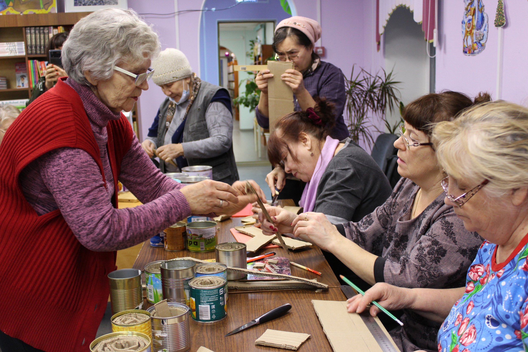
Input: Determine whether the empty metal can at column 177, row 279 is narrower than 0.031 meters. Write 1 for yes and 0 for no.
Output: 0
Input: In terms of depth, which comes first from the camera: the empty metal can at column 177, row 279 or the lavender scarf?
Output: The empty metal can is the nearer one.
